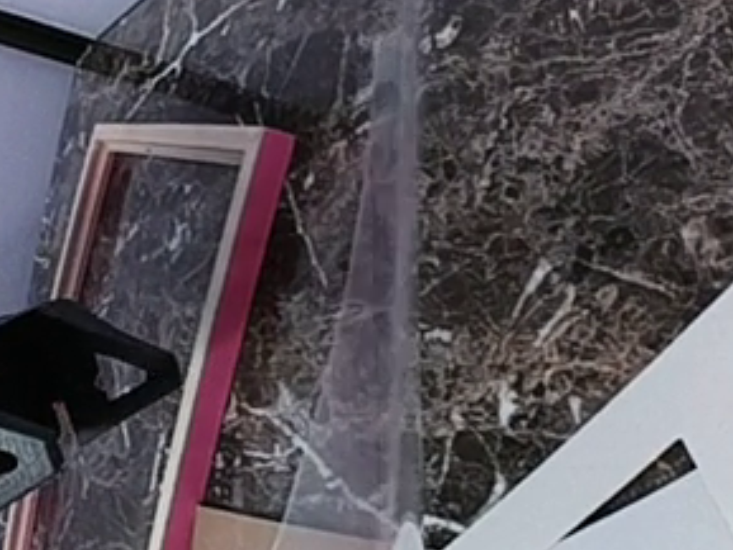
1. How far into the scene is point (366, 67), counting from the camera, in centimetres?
41.0 cm
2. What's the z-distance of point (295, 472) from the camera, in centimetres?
39.1 cm
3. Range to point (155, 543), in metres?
0.453 m
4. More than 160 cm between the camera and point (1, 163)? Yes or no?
no
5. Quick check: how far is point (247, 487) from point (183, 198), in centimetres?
21.8 cm
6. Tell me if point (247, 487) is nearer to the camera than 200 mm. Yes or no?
no
